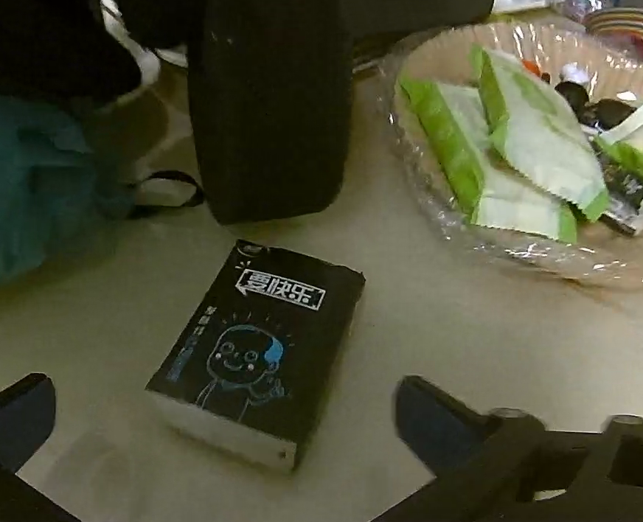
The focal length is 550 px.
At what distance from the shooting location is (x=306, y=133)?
18.2cm

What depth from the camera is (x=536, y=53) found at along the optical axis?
0.33 m

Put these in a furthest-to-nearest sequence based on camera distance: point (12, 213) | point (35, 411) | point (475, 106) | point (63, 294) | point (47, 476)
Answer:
point (475, 106), point (63, 294), point (12, 213), point (47, 476), point (35, 411)

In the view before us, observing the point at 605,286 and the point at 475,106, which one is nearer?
the point at 605,286

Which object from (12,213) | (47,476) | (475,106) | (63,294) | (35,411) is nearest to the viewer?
(35,411)

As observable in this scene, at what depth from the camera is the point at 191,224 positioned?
0.770 feet

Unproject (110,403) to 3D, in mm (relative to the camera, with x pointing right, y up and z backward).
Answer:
(-70, -49, -174)

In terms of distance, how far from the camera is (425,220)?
24.1cm

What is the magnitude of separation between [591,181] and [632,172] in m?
0.06

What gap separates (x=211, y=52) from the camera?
16.9 centimetres

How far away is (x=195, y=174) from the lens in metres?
0.25

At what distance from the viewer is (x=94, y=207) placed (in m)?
0.21

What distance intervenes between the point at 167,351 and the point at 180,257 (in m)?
0.05

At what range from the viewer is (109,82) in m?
0.20

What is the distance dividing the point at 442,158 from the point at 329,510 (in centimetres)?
15.7

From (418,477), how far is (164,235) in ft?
0.47

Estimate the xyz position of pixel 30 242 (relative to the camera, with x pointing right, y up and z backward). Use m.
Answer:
(-0.109, 0.007, -0.188)

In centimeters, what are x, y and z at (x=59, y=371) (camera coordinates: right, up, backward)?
(-9.3, -4.1, -18.1)

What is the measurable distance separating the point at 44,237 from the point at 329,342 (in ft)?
0.38

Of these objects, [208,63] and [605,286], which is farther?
[605,286]

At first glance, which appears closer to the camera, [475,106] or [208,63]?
[208,63]

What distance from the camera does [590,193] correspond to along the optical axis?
0.21 metres

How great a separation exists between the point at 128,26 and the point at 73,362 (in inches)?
5.42
